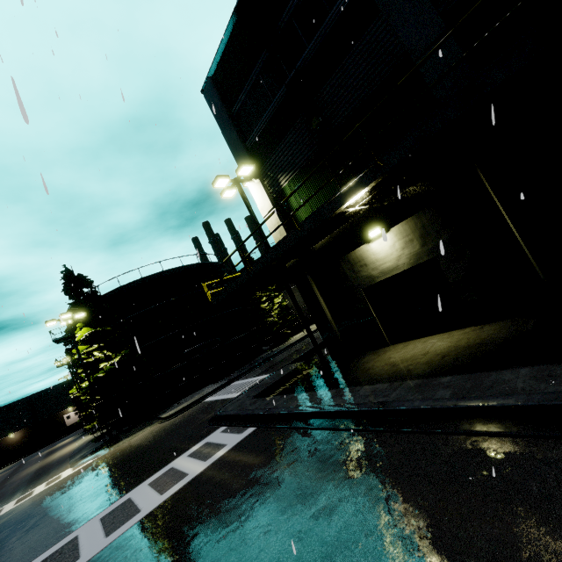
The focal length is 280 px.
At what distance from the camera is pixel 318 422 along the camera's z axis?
7586mm

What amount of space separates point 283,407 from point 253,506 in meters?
4.22

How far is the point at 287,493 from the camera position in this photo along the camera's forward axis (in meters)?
5.36

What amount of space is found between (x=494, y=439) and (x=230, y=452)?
7094mm

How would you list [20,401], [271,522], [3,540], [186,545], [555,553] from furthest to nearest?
1. [20,401]
2. [3,540]
3. [186,545]
4. [271,522]
5. [555,553]

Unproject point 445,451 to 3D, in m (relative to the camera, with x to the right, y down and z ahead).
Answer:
(2.63, 2.73, 4.49)

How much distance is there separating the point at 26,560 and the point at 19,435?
7356 centimetres

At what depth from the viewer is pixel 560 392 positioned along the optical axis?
414 centimetres

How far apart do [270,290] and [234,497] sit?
32.1 meters

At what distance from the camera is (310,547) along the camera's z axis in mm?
3930

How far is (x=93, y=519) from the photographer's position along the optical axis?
8586 mm

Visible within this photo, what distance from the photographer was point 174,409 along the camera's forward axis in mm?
21312

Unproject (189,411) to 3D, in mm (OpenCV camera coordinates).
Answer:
(-6261, 8897, 19172)

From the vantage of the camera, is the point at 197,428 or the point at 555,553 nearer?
the point at 555,553

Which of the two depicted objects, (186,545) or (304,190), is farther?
(304,190)

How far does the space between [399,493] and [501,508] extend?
50.6 inches

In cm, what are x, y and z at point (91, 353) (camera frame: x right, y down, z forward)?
(-1526, 584, 2266)

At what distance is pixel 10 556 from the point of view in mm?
8844

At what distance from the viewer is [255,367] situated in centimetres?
2445

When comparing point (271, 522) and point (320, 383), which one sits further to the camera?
point (320, 383)

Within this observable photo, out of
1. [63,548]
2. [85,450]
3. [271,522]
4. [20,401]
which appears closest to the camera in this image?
[271,522]

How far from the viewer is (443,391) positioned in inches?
226

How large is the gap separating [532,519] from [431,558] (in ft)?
3.73
